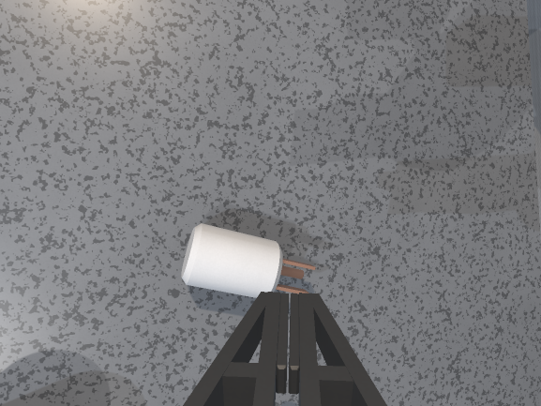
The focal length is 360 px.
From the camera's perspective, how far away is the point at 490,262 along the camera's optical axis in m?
0.231

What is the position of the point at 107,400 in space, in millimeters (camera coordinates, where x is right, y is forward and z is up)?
(-77, 174, -94)

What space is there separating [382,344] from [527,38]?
0.221 metres

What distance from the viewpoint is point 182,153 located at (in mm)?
179

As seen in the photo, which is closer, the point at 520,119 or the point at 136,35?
the point at 136,35

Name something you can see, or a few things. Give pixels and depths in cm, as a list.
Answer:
- charger [236,263]: 15.8 cm

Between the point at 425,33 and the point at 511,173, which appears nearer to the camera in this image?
the point at 425,33

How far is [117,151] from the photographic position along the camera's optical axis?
171mm

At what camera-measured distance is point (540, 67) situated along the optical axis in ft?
1.159

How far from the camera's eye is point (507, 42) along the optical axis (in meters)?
0.228

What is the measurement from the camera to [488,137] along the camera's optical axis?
0.227 metres

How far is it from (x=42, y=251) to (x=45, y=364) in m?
0.051

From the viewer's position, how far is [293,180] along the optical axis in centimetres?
19.4

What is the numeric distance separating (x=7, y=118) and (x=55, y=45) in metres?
0.039

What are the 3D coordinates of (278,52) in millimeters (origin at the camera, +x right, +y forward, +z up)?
(4, 189, 80)

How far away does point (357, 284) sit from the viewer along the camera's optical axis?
206 mm

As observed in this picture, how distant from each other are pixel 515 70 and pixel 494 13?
0.128 ft
